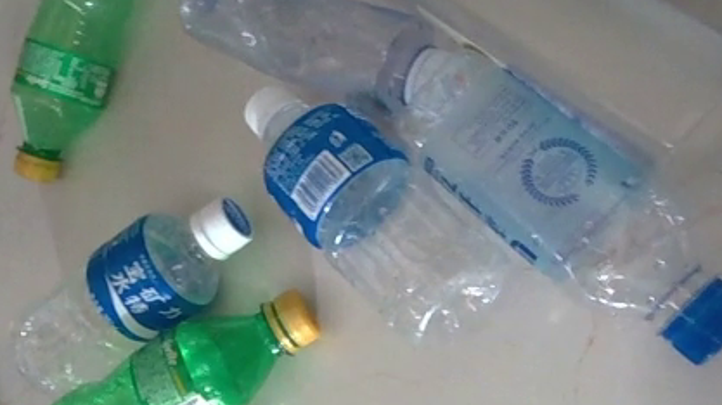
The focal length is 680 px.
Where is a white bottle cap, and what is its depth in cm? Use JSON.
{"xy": [219, 225], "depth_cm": 36.3}
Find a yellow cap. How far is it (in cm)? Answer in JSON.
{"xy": [291, 317], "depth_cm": 35.1}
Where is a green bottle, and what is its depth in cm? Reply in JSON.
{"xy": [187, 385], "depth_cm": 34.2}
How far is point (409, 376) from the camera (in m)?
0.343
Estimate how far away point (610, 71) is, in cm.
27.6
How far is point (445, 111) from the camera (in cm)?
30.2
